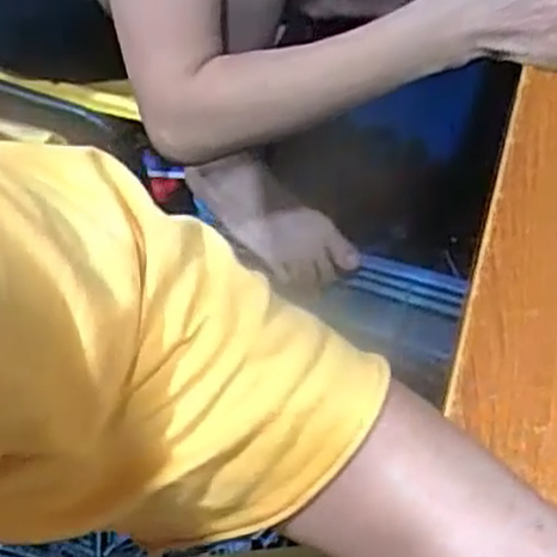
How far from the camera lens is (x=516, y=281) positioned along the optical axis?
1.567ft

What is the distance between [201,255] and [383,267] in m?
0.59

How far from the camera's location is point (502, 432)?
0.41m

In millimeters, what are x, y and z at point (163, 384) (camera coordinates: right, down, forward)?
(-40, 37, 288)

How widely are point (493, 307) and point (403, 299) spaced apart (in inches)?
16.52

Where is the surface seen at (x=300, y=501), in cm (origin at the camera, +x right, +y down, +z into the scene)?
(0.8, 7.9, 29.0)

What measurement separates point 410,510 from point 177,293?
0.11m

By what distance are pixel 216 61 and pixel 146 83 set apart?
5.1cm

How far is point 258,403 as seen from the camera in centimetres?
29.3

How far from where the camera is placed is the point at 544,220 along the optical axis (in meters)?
0.51

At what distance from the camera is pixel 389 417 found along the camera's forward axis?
0.961 ft

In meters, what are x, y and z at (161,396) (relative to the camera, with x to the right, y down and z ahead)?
(-0.041, 0.041, 0.290)

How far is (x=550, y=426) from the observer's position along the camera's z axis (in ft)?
1.37

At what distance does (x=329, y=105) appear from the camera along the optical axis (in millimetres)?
628

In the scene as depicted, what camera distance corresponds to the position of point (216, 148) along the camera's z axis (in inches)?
25.20

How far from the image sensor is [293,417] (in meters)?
0.29
